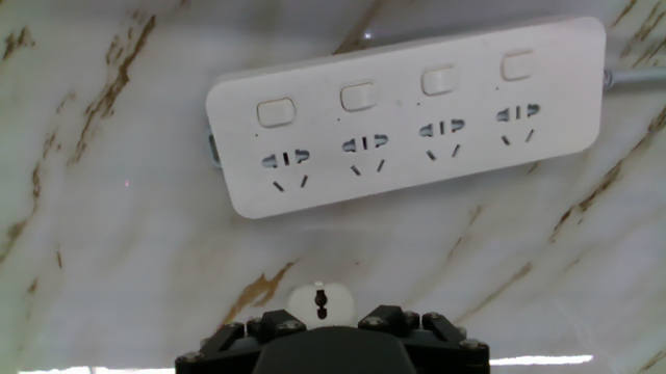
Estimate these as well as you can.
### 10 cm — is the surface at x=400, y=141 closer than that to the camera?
nope

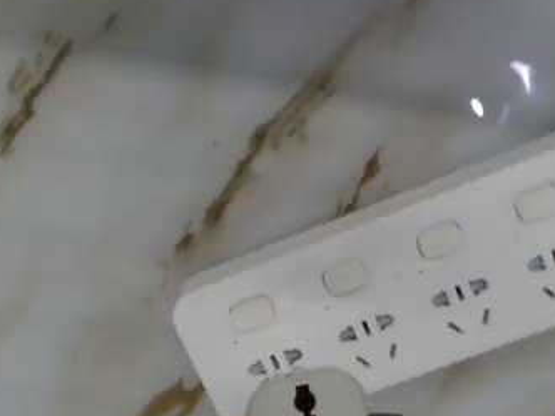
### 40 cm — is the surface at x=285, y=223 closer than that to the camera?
yep

